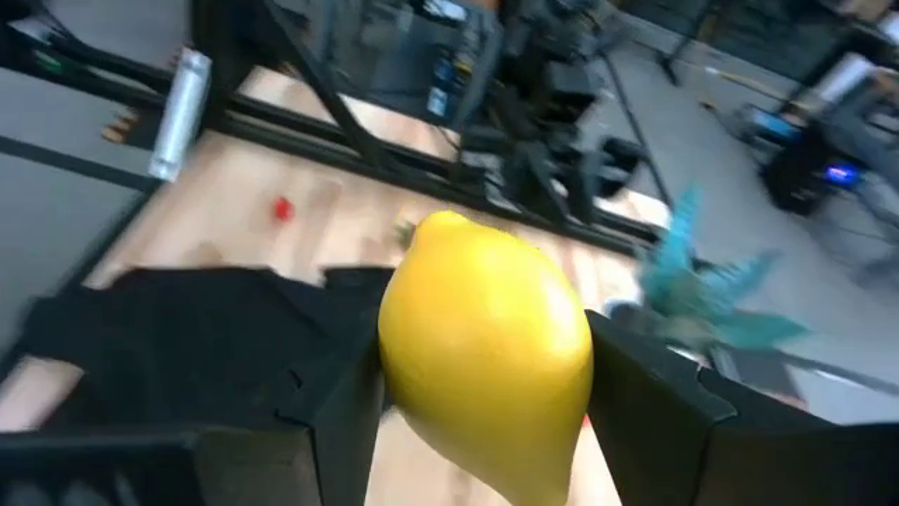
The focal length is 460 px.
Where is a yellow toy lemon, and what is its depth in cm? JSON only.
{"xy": [482, 321], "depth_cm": 8.2}
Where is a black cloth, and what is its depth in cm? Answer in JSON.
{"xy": [198, 345], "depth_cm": 39.2}
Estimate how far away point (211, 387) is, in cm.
37.6
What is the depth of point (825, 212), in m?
3.16
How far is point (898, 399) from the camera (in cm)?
209.5
